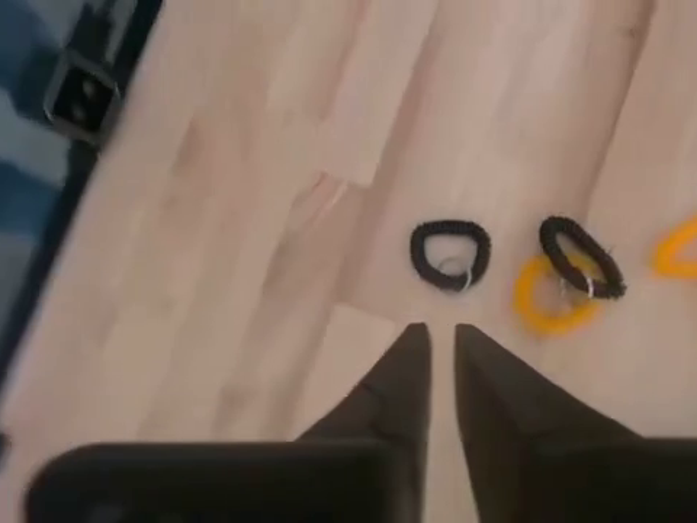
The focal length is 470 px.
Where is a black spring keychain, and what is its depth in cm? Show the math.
Location: (607, 289)
Edges: (542, 222), (617, 297)
Span in the image = sqrt((617 - 542)^2 + (297 - 222)^2) = 106 px
Physical span ≈ 6.2 cm
Distance = focal length * physical span / span in the image = 470 * 6.2 / 106 = 27.5 cm
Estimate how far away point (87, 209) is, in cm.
33.5
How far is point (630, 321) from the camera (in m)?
0.291
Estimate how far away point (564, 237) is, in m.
0.298
